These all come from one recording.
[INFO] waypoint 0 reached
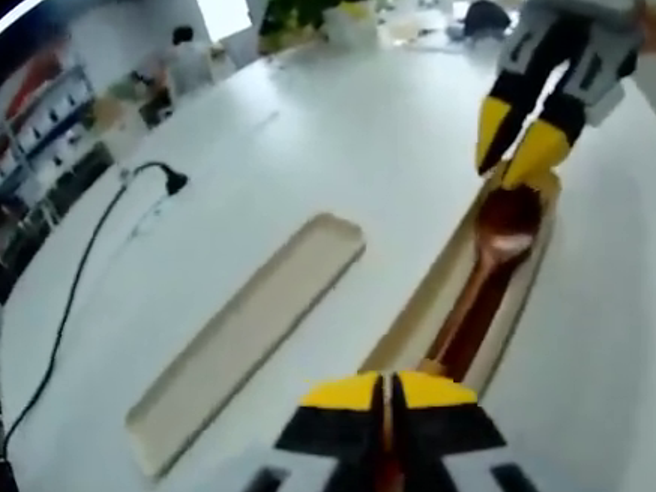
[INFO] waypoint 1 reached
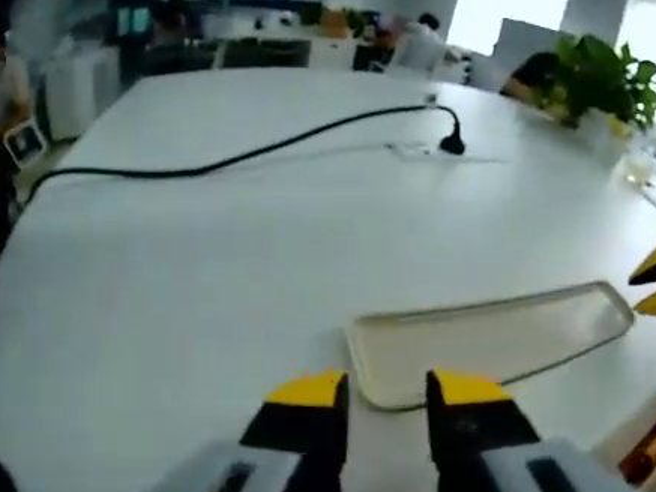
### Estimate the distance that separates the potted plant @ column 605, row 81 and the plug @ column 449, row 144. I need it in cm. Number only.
66.8

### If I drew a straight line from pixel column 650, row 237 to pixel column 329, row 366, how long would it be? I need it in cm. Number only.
50.2

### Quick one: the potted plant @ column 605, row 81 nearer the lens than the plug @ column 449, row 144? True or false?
false

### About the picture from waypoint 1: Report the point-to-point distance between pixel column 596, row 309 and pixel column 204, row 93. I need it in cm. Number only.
64.7

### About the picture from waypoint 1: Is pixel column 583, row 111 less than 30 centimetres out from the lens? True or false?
false

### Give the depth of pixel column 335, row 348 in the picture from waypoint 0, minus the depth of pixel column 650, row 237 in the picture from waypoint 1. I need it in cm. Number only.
-11.0

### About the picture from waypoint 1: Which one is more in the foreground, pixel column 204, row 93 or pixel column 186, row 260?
pixel column 186, row 260

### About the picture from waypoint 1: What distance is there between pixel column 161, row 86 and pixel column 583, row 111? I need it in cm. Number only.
110.8

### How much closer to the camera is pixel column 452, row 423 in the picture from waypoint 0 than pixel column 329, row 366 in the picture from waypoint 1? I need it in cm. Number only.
8.0

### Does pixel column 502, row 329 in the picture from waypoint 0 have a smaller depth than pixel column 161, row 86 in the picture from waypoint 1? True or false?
true

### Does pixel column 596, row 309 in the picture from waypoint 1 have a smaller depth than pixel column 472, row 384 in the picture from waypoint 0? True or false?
false

